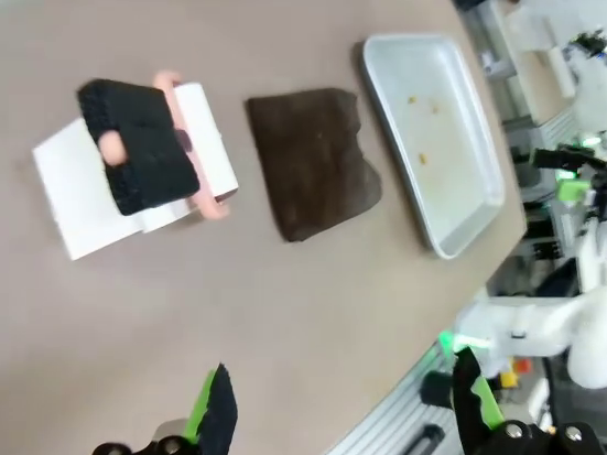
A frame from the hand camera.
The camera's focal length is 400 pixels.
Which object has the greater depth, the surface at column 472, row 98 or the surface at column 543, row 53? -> The surface at column 543, row 53
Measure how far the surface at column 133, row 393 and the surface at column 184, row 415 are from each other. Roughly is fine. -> About 6cm
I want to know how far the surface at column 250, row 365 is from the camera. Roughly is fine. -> About 39cm
